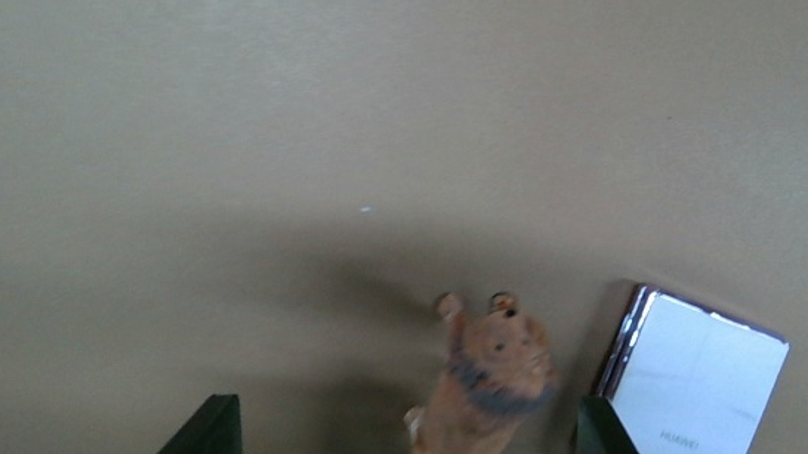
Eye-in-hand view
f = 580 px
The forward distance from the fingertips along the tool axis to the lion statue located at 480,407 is 1 cm.
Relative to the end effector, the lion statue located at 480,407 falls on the right.
